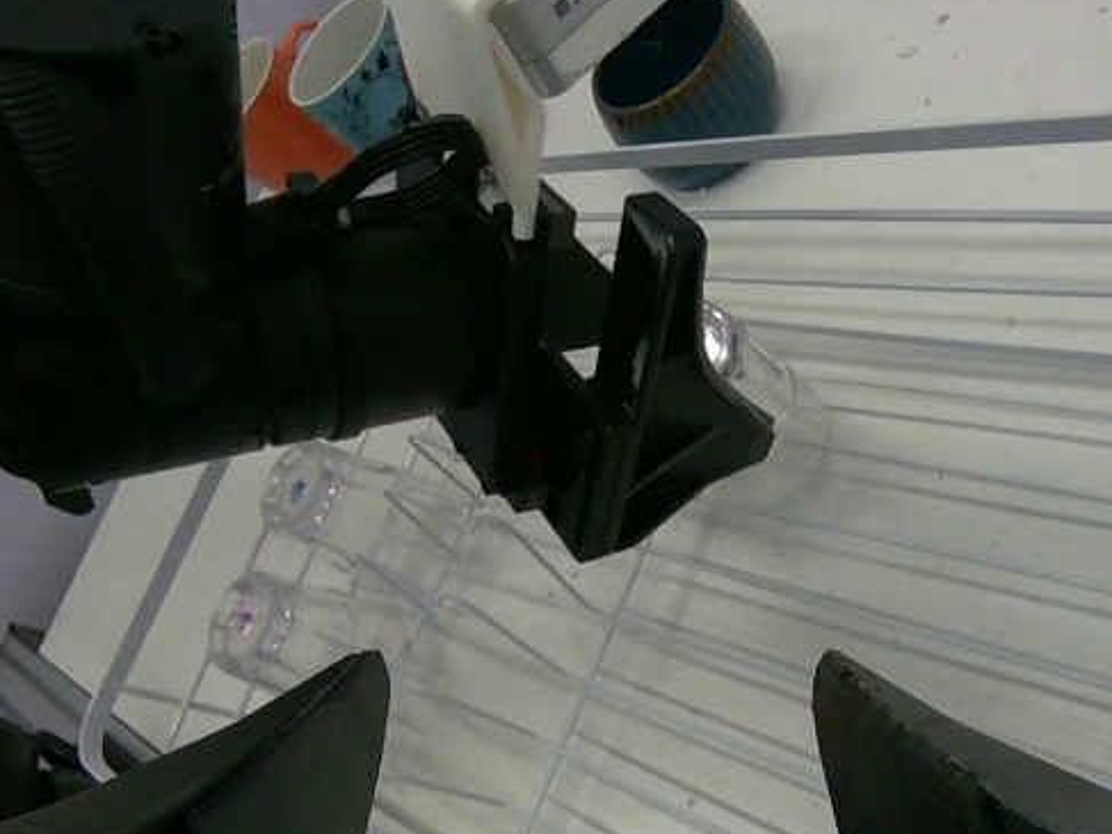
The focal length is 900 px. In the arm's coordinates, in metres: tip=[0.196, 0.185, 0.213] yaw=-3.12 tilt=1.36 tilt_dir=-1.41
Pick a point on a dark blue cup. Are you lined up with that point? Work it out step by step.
Dark blue cup: at (693, 76)
Spot straight below the gripper: (935, 813)
Offset right in the image ≈ -0.038 m
Offset up in the image ≈ 0.318 m
Image right, in the arm's axes = (cos(yaw), sin(yaw)) = (cos(-3.12), sin(-3.12)) = (-1.000, -0.022)
Image up, in the arm's axes = (-sin(yaw), cos(yaw)) = (0.022, -1.000)
Move = offset right · image right + offset up · image up = -0.038 · (-1.000, -0.022) + 0.318 · (0.022, -1.000) = (0.045, -0.317) m
Goal = tip + move = (0.196, 0.185) + (0.045, -0.317) = (0.241, -0.132) m
Length of the move = √(0.045² + (-0.317)²) = 0.320 m
Lined up (within 0.02 m)? 0.320 ≥ 0.02, so no
